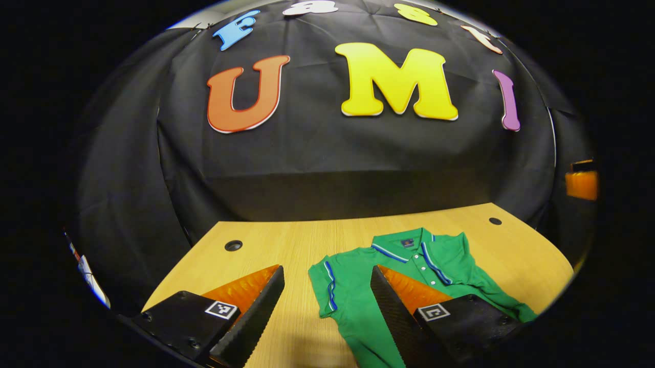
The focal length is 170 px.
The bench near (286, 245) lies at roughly 15.2 in from the camera.
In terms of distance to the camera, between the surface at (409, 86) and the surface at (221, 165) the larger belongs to the surface at (221, 165).
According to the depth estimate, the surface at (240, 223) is 18.2 in from the camera.
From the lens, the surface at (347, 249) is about 14.4 in away.
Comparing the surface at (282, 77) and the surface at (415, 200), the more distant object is the surface at (415, 200).
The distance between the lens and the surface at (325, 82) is 12.8 in.
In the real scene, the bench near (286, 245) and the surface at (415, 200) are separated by 16.0 in, point to point.
